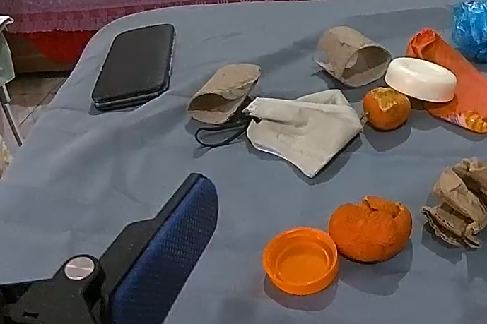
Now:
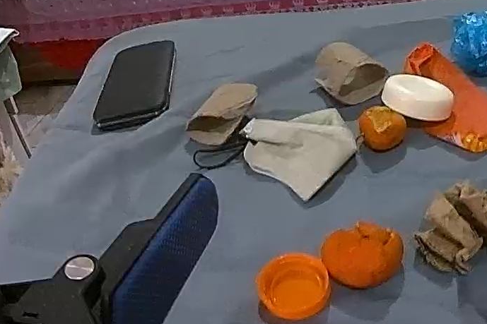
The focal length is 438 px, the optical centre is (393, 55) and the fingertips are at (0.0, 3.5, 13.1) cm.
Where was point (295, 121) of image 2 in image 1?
[299, 100]
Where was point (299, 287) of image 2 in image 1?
[306, 262]
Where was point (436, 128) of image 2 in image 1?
[440, 110]
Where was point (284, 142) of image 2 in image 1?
[288, 121]
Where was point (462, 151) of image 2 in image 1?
[466, 131]
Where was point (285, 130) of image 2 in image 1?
[289, 109]
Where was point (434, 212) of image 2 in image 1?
[442, 186]
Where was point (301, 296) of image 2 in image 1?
[308, 270]
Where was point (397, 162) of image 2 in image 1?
[402, 142]
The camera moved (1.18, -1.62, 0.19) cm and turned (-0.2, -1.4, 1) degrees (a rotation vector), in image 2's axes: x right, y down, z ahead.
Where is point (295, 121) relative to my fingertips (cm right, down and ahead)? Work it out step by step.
Match in image 1: (299, 100)
Lens distortion: small
Corrected for the turn = (299, 100) rotated by (0.2, 1.4, -1) degrees = (311, 100)
Disparity in y = 100 - 121 = -21 px
Pixels from centre = 100 - 55 = 45 px
Depth = (focal length · move down - pixels from centre · move ahead) / disparity = (438 · (-1.62) - 45 · 0.19) / (-21) = (-709.56 - 8.55) / (-21) = -718.11 / (-21) = 34.2 cm
Right of the camera ≈ -7.8 cm
Down from the camera ≈ 5.3 cm
Offset = (right, down, depth) - fingertips = (-7.8, 5.3, 34.2) - (0.0, 3.5, 13.1) = (-7.8, 1.8, 21.1) cm
Between the fingers? no
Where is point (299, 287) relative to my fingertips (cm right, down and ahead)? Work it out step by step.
Match in image 1: (306, 262)
Lens distortion: too large to triangulate
Depth by eye ≈ 21.4 cm
Right of the camera ≈ -5.2 cm
Down from the camera ≈ 12.9 cm
Offset = (right, down, depth) - fingertips = (-5.2, 12.9, 21.4) - (0.0, 3.5, 13.1) = (-5.2, 9.4, 8.3) cm
Between the fingers? no
